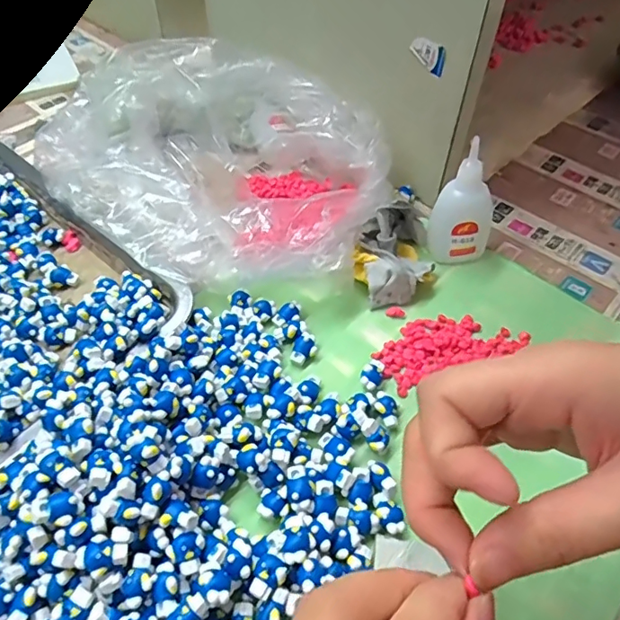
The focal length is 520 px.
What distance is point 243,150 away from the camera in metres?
0.46

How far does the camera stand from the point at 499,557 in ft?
0.51

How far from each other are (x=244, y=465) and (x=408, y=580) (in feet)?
0.42

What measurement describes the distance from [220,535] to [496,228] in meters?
0.31

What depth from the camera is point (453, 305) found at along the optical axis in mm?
370

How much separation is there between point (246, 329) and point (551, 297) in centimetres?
21.7

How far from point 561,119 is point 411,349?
33.5cm

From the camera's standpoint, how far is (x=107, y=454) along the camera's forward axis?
25.7 centimetres

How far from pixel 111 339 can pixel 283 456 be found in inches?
4.95

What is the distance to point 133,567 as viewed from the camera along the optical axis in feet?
0.78

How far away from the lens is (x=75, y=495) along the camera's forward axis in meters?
0.24

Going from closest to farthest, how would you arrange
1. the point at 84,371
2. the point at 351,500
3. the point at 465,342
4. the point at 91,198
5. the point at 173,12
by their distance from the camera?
the point at 351,500 → the point at 84,371 → the point at 465,342 → the point at 91,198 → the point at 173,12

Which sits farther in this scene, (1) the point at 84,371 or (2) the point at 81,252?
(2) the point at 81,252

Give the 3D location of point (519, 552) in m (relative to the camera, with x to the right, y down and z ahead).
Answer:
(0.063, 0.073, 0.155)

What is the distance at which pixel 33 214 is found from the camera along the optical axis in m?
0.41

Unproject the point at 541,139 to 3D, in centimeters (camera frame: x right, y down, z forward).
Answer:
(21.7, -15.9, 48.3)

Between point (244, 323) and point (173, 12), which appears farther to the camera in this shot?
point (173, 12)

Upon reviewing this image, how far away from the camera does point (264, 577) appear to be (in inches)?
9.25

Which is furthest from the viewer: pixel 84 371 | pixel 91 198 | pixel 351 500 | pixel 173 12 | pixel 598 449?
pixel 173 12

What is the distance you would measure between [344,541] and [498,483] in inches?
4.99

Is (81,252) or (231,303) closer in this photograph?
(231,303)

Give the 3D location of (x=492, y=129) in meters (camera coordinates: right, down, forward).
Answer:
(0.171, -0.169, 0.484)

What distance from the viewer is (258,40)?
20.44 inches
